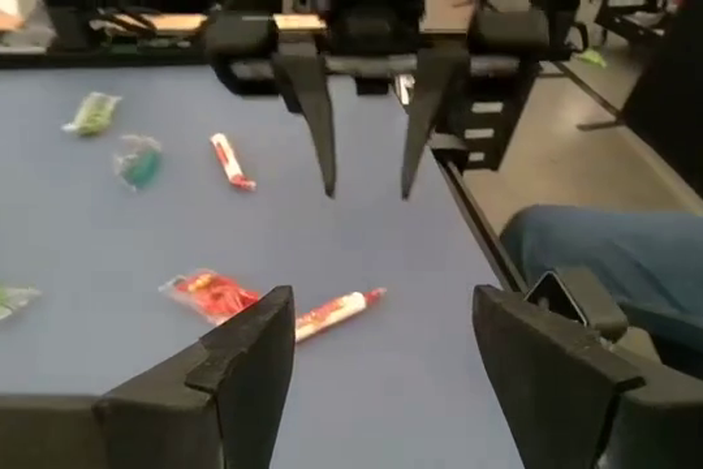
Question: Seen from the camera, does reaching the stick at (x=335, y=310) from its right put the hand between the red packet at (x=214, y=293) and the stick at (x=335, y=310)?
Answer: No.

Question: When the wrist drifts left in the image from above the stick at (x=335, y=310), is it going toward or away from the red packet at (x=214, y=293)?
Answer: Toward.

